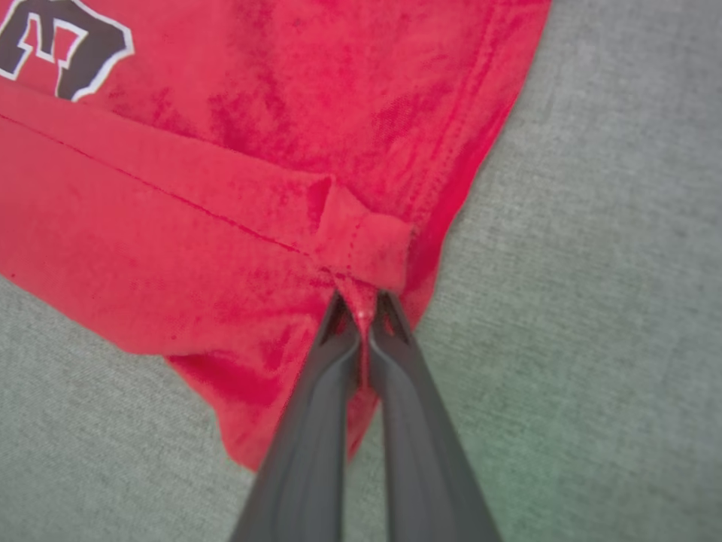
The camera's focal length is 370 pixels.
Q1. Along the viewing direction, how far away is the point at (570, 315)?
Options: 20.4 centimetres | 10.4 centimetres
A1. 10.4 centimetres

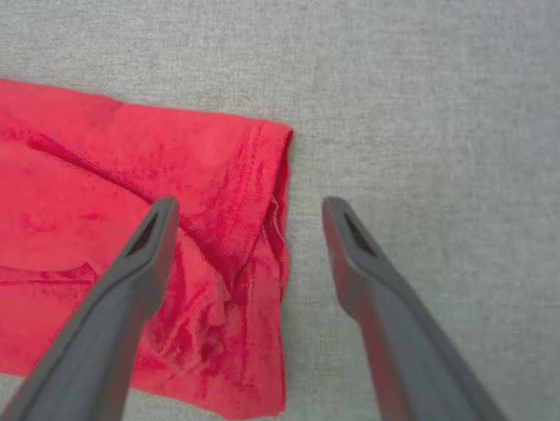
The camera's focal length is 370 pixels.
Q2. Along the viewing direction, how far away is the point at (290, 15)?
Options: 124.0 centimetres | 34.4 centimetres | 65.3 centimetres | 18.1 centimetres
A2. 18.1 centimetres

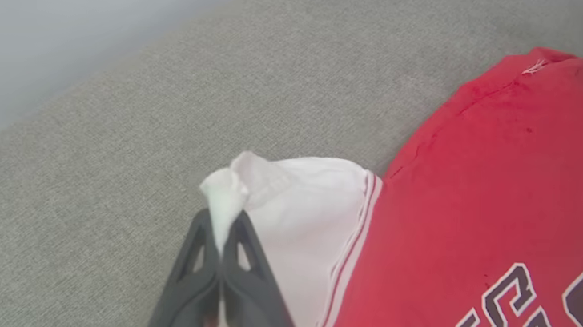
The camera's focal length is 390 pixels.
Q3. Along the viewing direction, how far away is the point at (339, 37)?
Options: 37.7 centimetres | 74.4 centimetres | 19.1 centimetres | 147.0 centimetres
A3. 37.7 centimetres

